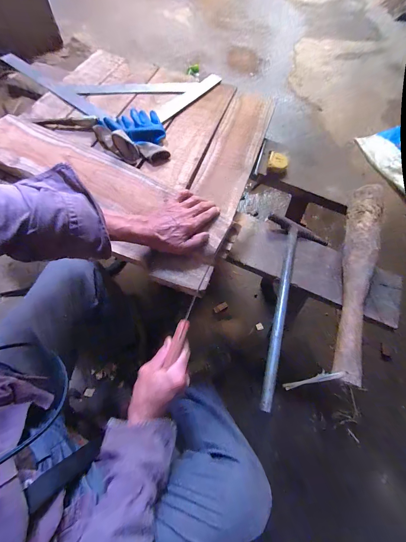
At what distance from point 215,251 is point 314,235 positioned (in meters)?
0.273

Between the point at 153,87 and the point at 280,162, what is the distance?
45.9 centimetres

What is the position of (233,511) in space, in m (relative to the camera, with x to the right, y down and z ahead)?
(0.048, 0.377, 0.361)

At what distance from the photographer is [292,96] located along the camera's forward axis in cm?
162.7

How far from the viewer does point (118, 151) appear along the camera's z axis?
1.872 ft

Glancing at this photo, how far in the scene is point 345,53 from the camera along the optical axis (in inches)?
74.17

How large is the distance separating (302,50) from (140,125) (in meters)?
2.212

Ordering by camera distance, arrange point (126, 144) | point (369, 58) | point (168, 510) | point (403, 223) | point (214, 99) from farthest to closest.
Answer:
point (369, 58) → point (403, 223) → point (214, 99) → point (126, 144) → point (168, 510)

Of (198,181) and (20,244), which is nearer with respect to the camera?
(20,244)

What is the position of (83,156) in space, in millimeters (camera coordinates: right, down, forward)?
(-284, -273, 547)

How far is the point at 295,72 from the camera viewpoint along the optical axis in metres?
1.827

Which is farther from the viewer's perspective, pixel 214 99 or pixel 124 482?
pixel 214 99

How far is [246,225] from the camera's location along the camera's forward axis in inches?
21.92

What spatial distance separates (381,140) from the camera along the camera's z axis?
1.420 metres

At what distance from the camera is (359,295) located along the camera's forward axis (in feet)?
1.533

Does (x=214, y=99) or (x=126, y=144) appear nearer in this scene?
(x=126, y=144)

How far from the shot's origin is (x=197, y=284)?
1.533ft

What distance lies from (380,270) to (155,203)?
0.544 metres

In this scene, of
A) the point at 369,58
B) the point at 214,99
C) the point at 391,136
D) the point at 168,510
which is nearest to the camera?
the point at 168,510

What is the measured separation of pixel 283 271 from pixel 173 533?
18.80 inches

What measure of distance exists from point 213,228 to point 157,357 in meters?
0.271

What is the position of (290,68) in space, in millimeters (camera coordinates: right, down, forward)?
(701, -1610, 1831)

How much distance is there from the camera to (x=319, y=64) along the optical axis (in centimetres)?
187.8
